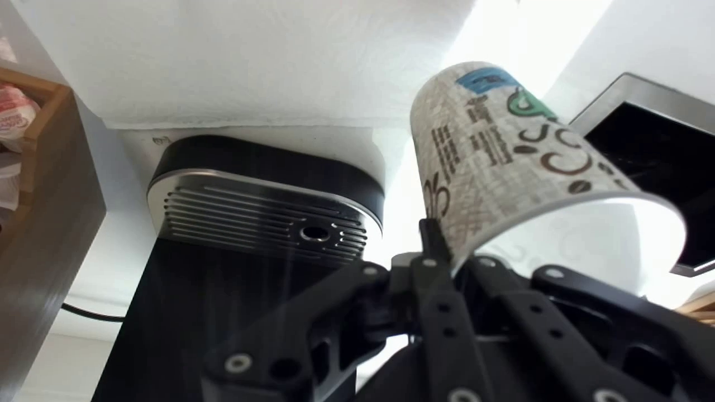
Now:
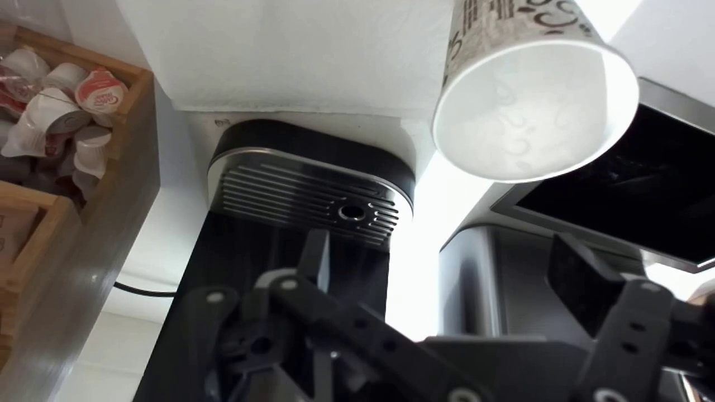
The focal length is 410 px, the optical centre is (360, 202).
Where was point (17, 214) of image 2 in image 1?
out of view
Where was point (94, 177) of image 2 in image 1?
[9, 210]
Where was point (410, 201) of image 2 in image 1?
[378, 220]
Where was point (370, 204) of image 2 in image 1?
[333, 224]
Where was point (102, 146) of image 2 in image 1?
[16, 175]
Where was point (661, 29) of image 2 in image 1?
[647, 20]
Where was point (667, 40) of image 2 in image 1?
[655, 32]
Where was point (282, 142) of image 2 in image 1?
[229, 161]
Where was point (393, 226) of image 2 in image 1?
[362, 246]
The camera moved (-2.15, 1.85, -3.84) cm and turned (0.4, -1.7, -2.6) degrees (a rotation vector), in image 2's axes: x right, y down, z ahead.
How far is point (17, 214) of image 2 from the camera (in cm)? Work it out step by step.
In image 1: out of view, so can't triangulate
Depth by eye ~ 24.5 cm
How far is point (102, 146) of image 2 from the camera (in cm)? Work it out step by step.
In image 1: (16, 175)
Lens distortion: small
Without the rotation = (16, 175) rotated by (-0.4, 1.7, 2.6) degrees = (38, 164)
Disparity in x = 38 - 102 = -64 px
Pixels from centre = 38 - 360 = -322 px
Depth = (focal length * move right - pixels from centre * move ahead) / disparity = (410 * (-2.15) - (-322) * (-3.84)) / (-64) = (-881.5 - 1236.48) / (-64) = -2117.98 / (-64) = 33.1 cm
